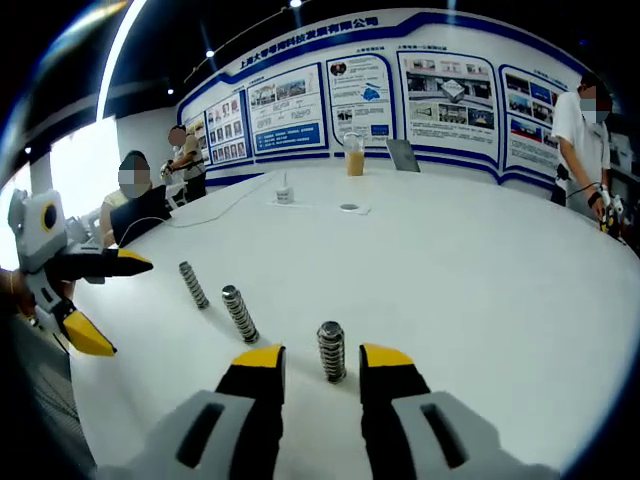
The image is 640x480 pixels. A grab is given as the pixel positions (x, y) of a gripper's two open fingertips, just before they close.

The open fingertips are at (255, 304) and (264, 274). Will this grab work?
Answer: No

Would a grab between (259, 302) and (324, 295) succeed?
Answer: No

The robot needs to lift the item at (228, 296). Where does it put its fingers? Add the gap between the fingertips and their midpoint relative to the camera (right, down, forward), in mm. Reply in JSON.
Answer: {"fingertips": [[222, 326], [260, 309]], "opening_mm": 36, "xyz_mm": [-67, 58, 157]}

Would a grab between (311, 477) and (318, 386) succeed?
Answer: No

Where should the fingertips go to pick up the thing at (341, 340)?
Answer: [[312, 341], [357, 372]]

